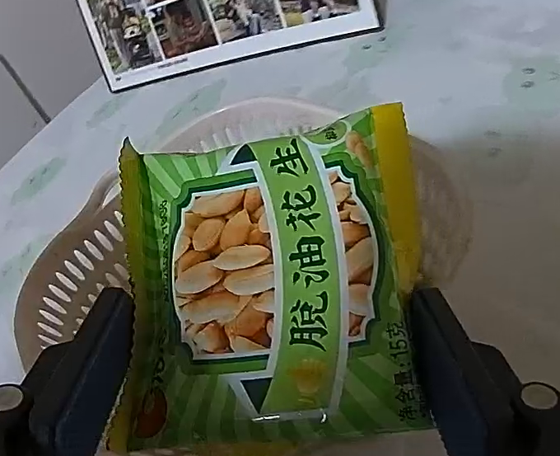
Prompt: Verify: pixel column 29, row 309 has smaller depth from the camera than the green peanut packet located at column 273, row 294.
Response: no

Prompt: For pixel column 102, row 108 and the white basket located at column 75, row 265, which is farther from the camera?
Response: pixel column 102, row 108

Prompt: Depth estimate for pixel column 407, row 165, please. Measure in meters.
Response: about 0.126 meters

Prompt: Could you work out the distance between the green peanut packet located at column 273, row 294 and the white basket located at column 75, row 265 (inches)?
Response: about 6.0 inches

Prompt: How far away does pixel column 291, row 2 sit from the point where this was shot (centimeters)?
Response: about 39.1 centimeters

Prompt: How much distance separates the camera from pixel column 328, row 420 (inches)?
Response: about 3.9 inches

